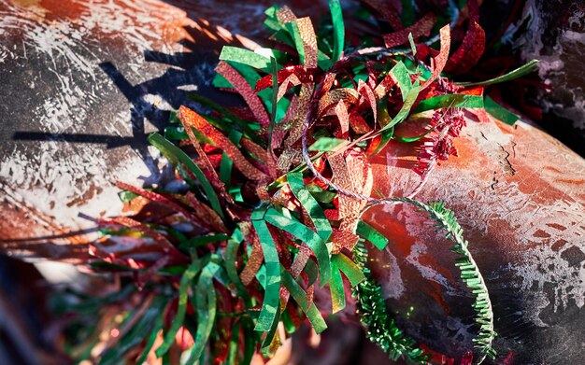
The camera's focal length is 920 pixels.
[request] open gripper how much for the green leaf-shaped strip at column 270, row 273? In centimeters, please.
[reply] 0.6 cm
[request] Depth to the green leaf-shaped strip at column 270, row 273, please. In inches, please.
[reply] 15.4 in
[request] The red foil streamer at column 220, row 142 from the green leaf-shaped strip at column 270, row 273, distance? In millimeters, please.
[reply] 64 mm
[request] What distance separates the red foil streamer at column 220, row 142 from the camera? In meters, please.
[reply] 0.409 m
